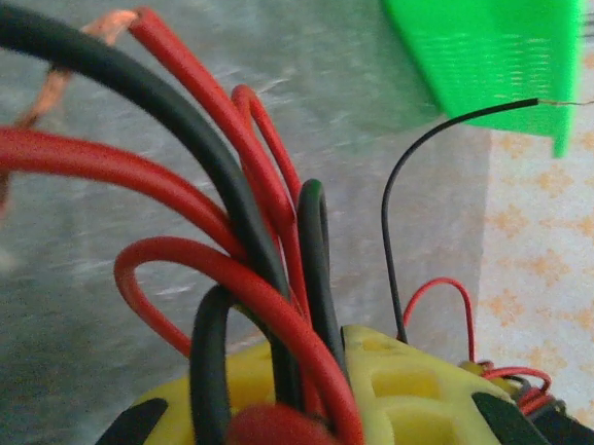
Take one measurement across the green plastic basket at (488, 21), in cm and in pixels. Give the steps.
Actual size ~ 9.6 cm
Edges: (402, 34), (580, 34)
Size in the image = 580 - 402 = 178 px
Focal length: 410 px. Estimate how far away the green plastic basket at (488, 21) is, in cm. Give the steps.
Depth = focal length * actual size / size in the image = 410 * 9.6 / 178 = 22.1 cm
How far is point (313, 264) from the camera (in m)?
0.063
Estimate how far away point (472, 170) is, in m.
0.513
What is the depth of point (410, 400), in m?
0.061
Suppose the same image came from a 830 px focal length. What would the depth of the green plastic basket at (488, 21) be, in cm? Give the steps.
Depth = focal length * actual size / size in the image = 830 * 9.6 / 178 = 44.8 cm
